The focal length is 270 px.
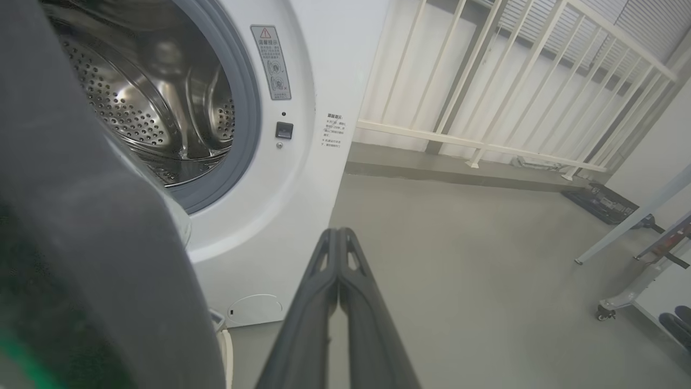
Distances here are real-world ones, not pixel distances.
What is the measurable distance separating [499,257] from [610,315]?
367 millimetres

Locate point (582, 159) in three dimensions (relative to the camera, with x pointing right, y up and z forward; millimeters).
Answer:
(1644, 202, 1782)

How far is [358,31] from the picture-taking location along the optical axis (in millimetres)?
287

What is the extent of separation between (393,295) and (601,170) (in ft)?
6.801

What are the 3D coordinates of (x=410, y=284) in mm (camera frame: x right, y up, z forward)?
(193, -278, 774)

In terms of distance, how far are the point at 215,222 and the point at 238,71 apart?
0.217 m

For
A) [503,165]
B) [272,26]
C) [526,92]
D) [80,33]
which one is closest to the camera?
[272,26]

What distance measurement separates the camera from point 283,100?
321mm

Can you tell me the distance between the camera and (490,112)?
142.2 centimetres

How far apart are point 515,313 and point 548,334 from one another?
98 millimetres

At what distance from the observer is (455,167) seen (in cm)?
150.8

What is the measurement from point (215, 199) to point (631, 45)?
6.895 ft

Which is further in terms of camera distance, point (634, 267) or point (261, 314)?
point (634, 267)

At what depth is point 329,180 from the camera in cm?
39.0

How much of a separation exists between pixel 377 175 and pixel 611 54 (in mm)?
1461

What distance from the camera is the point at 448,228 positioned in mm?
1084

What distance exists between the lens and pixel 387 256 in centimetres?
84.9

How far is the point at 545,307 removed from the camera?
2.698 ft

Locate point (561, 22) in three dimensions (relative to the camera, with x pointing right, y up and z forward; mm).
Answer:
(1020, 780, 1192)

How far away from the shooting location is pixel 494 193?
1.506m

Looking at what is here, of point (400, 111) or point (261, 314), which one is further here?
point (400, 111)

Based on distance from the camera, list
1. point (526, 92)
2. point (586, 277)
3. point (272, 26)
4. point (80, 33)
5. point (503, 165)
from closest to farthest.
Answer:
point (272, 26) < point (80, 33) < point (586, 277) < point (526, 92) < point (503, 165)

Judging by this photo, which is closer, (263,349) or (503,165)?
(263,349)
